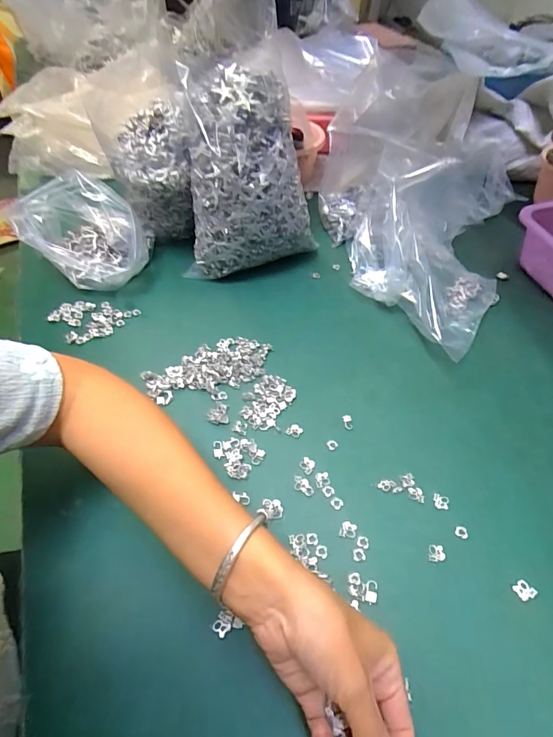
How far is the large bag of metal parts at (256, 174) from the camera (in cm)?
51.5
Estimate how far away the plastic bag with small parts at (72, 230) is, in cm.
51.9
